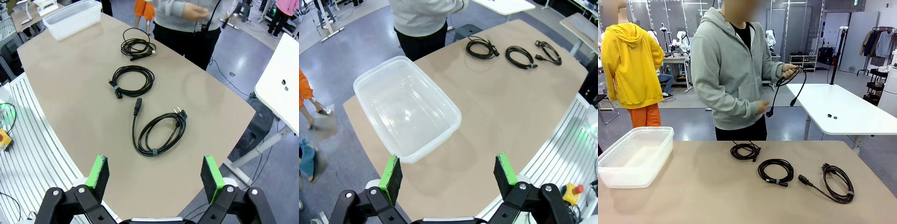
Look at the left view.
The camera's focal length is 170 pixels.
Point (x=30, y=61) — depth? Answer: 68.4 cm
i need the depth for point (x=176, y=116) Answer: 51.7 cm
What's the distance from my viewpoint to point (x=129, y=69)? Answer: 64.4 cm
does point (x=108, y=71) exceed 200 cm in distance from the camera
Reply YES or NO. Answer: NO
